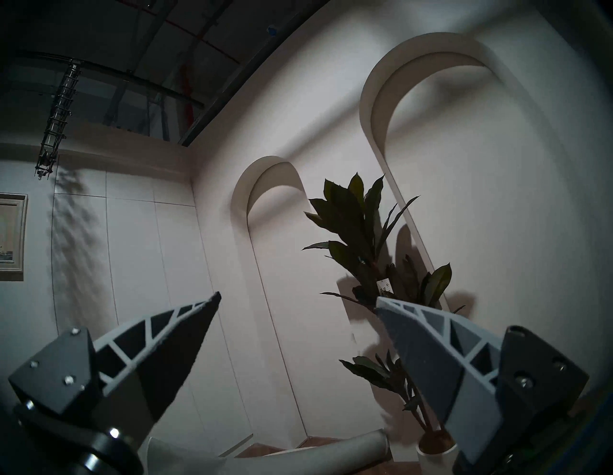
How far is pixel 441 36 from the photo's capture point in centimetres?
103.0

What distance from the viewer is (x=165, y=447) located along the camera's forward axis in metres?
1.20

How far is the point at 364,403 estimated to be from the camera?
139.9cm

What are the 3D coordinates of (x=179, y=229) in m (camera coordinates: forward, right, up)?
(2.089, -1.128, 0.062)

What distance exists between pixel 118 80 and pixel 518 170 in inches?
193.22

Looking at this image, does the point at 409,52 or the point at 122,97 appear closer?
the point at 409,52

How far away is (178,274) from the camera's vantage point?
190.1 cm

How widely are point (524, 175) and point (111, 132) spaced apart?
3.04 metres

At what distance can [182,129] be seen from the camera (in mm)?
3265

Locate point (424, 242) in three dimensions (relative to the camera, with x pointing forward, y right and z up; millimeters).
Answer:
(1251, 685, -37)

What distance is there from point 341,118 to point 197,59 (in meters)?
3.34

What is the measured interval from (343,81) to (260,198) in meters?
1.12

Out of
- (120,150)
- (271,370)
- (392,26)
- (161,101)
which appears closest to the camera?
(392,26)

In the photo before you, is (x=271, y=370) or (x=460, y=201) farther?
(x=271, y=370)

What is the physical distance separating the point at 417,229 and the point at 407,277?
1.175 feet

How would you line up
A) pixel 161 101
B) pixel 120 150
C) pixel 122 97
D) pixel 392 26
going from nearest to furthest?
pixel 392 26, pixel 120 150, pixel 122 97, pixel 161 101

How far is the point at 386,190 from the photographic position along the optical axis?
3.939 feet

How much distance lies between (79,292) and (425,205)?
88.13 inches

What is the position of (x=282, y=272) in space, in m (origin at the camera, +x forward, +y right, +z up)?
(1.865, -0.151, -0.297)

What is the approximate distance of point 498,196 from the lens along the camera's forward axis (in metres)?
1.03

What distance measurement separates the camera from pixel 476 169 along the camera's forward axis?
3.573 ft

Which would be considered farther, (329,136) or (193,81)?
(193,81)

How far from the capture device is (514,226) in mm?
979
